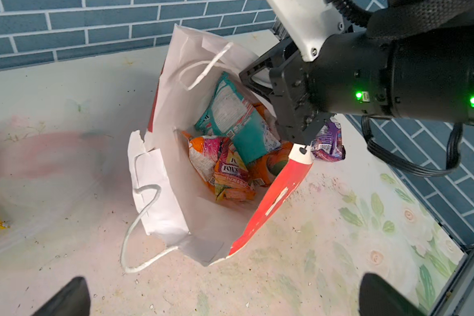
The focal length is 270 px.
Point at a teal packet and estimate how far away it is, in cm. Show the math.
Location: (232, 118)
Edge pixels: (211, 100), (258, 158)
Size in the image = √((258 - 211)² + (158 - 100)²) = 75 px
True size ≈ 9.7 cm
Depth = focal length × true size / size in the image = 270 × 9.7 / 75 = 34.9 cm
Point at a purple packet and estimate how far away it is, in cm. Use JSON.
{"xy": [327, 149], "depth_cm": 52.4}
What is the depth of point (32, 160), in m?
0.423
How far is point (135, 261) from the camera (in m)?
0.394
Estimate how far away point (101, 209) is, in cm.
41.7
